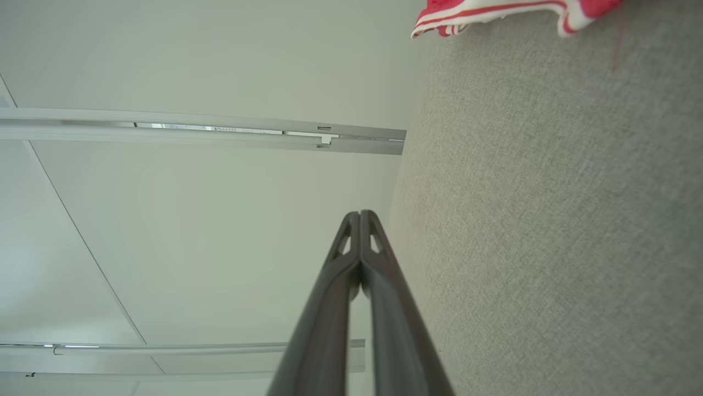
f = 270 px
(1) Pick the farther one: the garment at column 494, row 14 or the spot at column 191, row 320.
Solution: The spot at column 191, row 320
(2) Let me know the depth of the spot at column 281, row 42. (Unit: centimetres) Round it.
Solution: 60 cm
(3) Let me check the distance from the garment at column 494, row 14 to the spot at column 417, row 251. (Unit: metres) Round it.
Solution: 0.23 m
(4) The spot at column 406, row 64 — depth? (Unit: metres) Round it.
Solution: 0.65 m
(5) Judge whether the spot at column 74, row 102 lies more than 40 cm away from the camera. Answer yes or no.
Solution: Yes
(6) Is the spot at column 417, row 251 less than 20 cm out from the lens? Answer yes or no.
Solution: No
